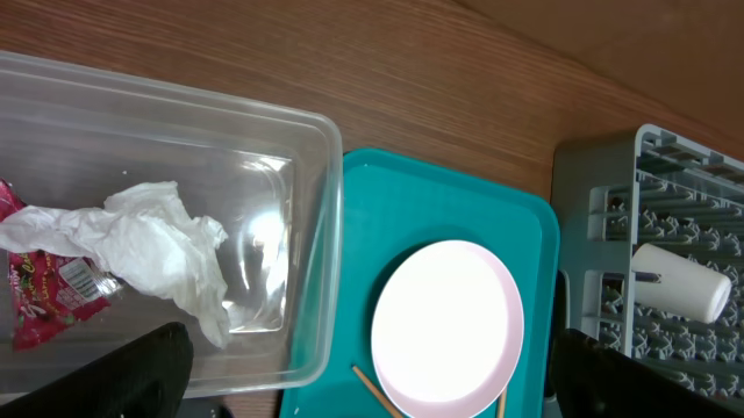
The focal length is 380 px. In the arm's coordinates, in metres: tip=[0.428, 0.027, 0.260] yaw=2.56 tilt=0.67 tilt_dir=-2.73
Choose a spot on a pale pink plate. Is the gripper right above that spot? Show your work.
Pale pink plate: pixel (448, 323)
Spot straight below the gripper: (254, 272)
Offset right in the image ≈ 0.202 m
Offset up in the image ≈ -0.058 m
Image right, in the arm's axes = (cos(yaw), sin(yaw)) = (cos(2.56), sin(2.56)) = (-0.836, 0.549)
Image up, in the arm's axes = (-sin(yaw), cos(yaw)) = (-0.549, -0.836)
Move = offset right · image right + offset up · image up = 0.202 · (-0.836, 0.549) + (-0.058) · (-0.549, -0.836) = (-0.137, 0.159) m
New position = tip + move = (0.428, 0.027) + (-0.137, 0.159) = (0.291, 0.186) m
Distance to move = √((-0.137)² + 0.159²) = 0.210 m
Lined up (within 0.02 m)? 0.210 ≥ 0.02, so no
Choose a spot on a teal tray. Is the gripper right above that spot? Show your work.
Teal tray: pixel (416, 203)
Spot straight below the gripper: (254, 272)
Offset right in the image ≈ 0.165 m
Offset up in the image ≈ 0.070 m
Image right, in the arm's axes = (cos(yaw), sin(yaw)) = (cos(2.56), sin(2.56)) = (-0.836, 0.549)
Image up, in the arm's axes = (-sin(yaw), cos(yaw)) = (-0.549, -0.836)
Move = offset right · image right + offset up · image up = 0.165 · (-0.836, 0.549) + 0.070 · (-0.549, -0.836) = (-0.176, 0.032) m
New position = tip + move = (0.428, 0.027) + (-0.176, 0.032) = (0.252, 0.059) m
Distance to move = √((-0.176)² + 0.032²) = 0.179 m
Lined up (within 0.02 m)? 0.179 ≥ 0.02, so no
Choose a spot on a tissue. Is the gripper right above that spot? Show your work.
Tissue: pixel (141, 238)
Spot straight below the gripper: (254, 272)
Offset right in the image ≈ -0.082 m
Offset up in the image ≈ 0.028 m
Image right, in the arm's axes = (cos(yaw), sin(yaw)) = (cos(2.56), sin(2.56)) = (-0.836, 0.549)
Image up, in the arm's axes = (-sin(yaw), cos(yaw)) = (-0.549, -0.836)
Move = offset right · image right + offset up · image up = -0.082 · (-0.836, 0.549) + 0.028 · (-0.549, -0.836) = (0.053, -0.068) m
New position = tip + move = (0.428, 0.027) + (0.053, -0.068) = (0.481, -0.041) m
Distance to move = √(0.053² + (-0.068)²) = 0.086 m
Lined up (within 0.02 m)? 0.086 ≥ 0.02, so no
